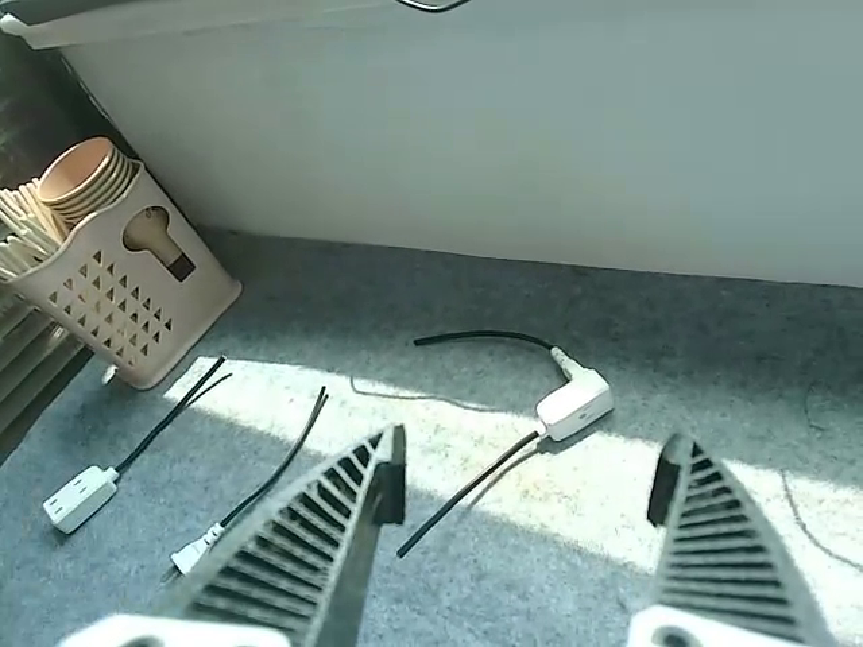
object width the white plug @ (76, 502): 3.2 cm
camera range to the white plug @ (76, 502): 48.7 cm
